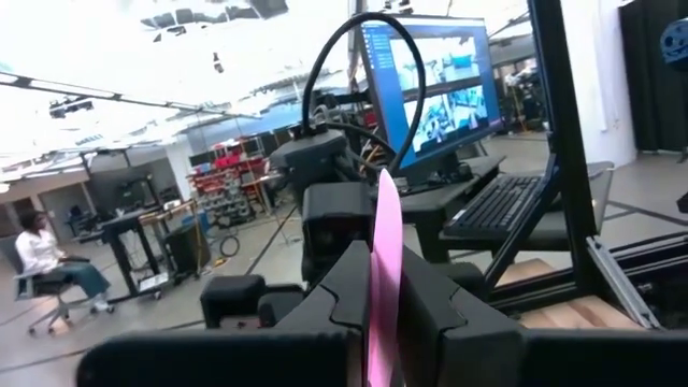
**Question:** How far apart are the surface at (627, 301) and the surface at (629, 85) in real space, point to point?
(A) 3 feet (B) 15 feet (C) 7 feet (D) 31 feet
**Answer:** (B)

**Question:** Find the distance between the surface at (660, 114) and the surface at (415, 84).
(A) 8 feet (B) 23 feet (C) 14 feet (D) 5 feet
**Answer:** (C)

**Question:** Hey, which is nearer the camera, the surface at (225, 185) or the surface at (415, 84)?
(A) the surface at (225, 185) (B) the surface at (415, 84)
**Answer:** (B)

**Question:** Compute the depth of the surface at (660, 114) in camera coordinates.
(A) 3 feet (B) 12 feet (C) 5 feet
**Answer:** (B)

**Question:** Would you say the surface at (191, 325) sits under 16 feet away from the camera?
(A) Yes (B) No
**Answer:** (A)

